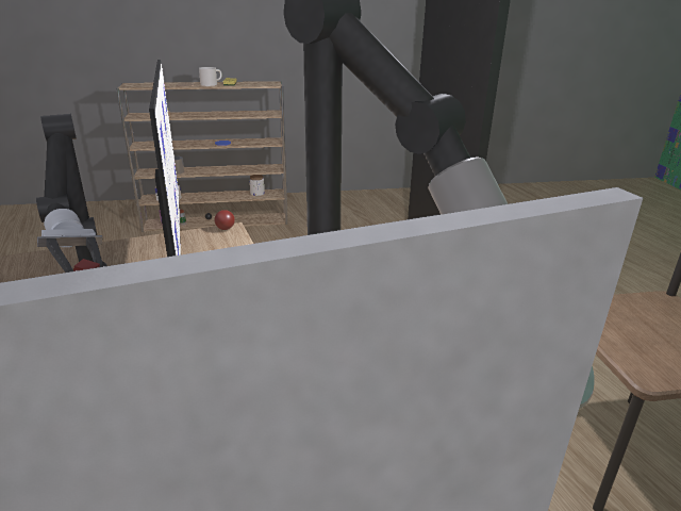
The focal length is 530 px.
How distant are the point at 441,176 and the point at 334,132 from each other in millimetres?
144

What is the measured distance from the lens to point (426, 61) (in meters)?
2.60

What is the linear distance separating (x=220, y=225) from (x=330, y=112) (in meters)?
0.97

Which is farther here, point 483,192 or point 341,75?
point 341,75

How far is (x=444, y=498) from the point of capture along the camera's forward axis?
0.39 m

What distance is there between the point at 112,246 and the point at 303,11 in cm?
109.8

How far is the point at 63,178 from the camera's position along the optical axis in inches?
47.03

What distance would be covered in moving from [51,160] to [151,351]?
3.692 ft

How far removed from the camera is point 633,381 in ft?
4.31

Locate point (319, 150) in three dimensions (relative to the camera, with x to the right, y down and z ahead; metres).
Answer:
(-0.026, -0.130, 0.653)

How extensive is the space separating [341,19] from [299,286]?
1.403 feet

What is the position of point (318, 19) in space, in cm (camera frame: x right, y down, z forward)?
(-2.4, -25.5, 56.9)

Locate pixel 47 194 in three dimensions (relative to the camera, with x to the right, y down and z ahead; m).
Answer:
(-0.658, -0.137, 1.179)

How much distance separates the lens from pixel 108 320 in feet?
0.75

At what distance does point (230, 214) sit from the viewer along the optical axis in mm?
1550

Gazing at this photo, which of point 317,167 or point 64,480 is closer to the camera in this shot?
point 64,480

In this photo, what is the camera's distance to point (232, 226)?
5.135ft

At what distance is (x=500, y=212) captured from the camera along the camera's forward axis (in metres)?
0.30

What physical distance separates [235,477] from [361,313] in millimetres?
121

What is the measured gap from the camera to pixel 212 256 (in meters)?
0.25

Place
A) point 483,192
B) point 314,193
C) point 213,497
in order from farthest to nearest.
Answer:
1. point 314,193
2. point 483,192
3. point 213,497

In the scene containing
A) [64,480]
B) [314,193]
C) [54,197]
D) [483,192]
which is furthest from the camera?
[54,197]

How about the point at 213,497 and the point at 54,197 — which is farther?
the point at 54,197
